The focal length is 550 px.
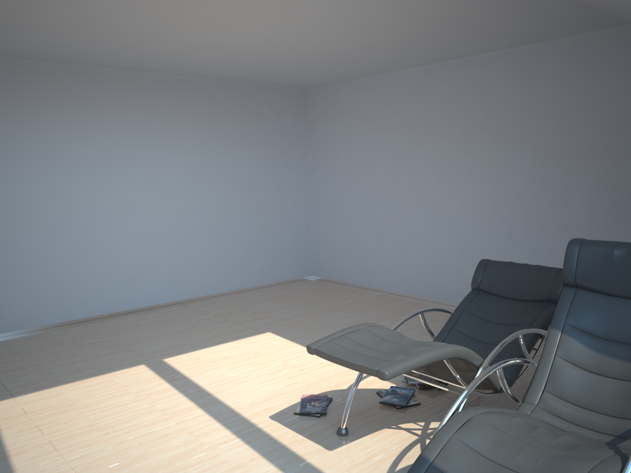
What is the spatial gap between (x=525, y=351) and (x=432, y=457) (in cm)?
140

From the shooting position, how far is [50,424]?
3.74m

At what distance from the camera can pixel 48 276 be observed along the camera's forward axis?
6110 millimetres

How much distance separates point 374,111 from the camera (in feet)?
24.2

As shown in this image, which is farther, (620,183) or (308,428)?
(620,183)

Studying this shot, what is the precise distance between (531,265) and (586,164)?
1.91 meters

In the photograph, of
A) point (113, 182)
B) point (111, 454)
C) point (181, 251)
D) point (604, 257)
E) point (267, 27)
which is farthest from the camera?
point (181, 251)

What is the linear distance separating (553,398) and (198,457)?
6.69 feet

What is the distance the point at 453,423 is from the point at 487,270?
6.63ft

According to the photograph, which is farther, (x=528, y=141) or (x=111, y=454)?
(x=528, y=141)

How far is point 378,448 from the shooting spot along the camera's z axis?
331cm

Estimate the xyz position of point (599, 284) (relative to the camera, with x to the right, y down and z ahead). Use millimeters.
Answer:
(1579, 269, 3040)

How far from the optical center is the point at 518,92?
5.81 meters

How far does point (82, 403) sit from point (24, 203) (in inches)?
110

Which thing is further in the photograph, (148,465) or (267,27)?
(267,27)

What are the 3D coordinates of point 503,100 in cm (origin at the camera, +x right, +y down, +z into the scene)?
(205, -148, 595)

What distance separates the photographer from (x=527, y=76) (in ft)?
18.8

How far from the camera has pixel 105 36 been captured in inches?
194

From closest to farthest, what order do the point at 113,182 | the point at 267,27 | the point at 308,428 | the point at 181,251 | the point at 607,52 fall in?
the point at 308,428
the point at 267,27
the point at 607,52
the point at 113,182
the point at 181,251

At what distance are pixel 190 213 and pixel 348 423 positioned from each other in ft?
14.1

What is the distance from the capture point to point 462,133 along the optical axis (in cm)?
638

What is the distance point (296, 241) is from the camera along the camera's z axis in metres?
8.42

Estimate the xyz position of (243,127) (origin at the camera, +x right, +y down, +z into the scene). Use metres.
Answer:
(-1.01, -1.53, 7.64)
